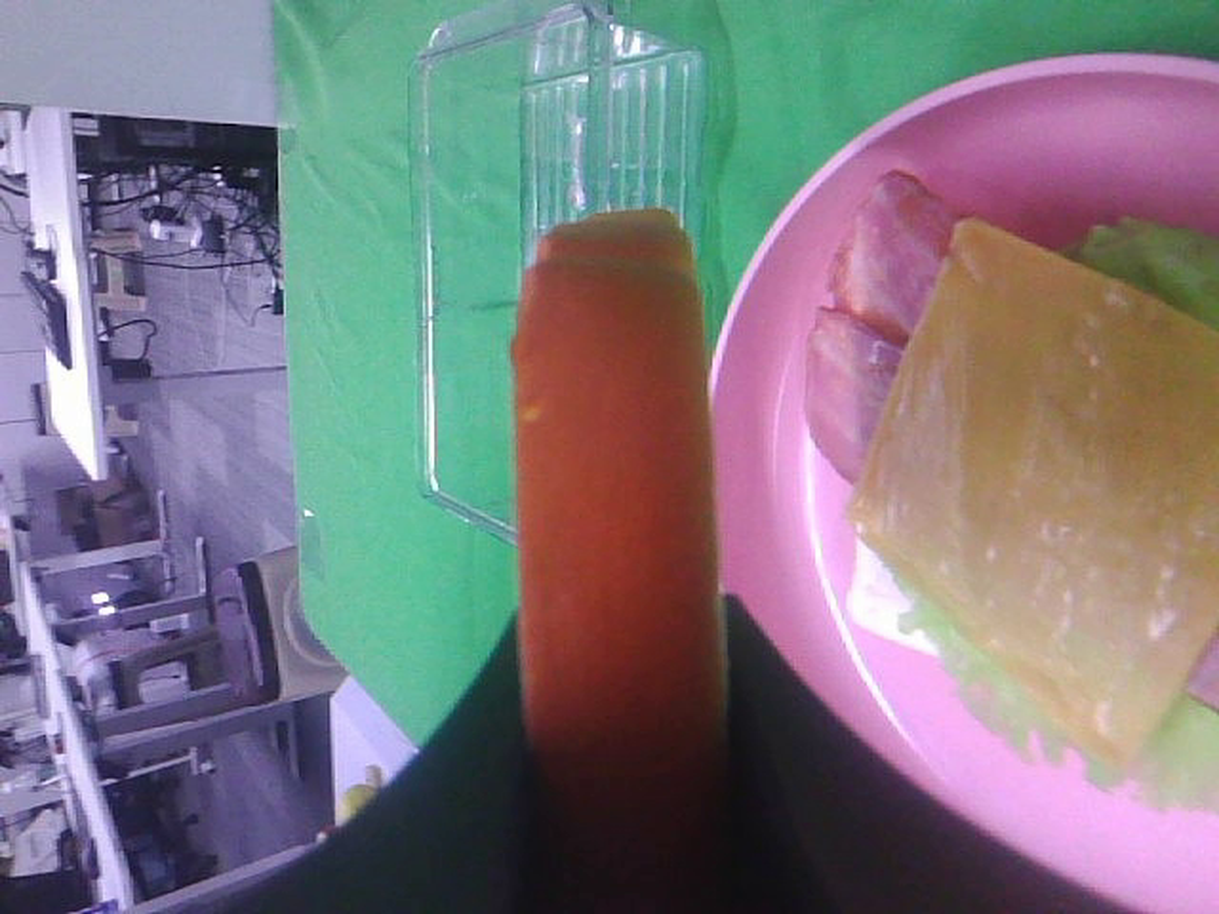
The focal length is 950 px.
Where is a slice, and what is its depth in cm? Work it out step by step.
Pixel: (1039, 486)
Opposite edges: (989, 649), (1145, 293)
Span in pixels = √((1145 − 989)² + (649 − 293)²) = 389 px
Real span ≈ 9.0 cm
Distance = focal length × real span / span in pixels = 950 × 9.0 / 389 = 22.0 cm
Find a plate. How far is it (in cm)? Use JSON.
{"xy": [1063, 143], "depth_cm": 22.0}
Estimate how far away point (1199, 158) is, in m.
0.198
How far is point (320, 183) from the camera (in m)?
0.641
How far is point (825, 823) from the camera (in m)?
0.071
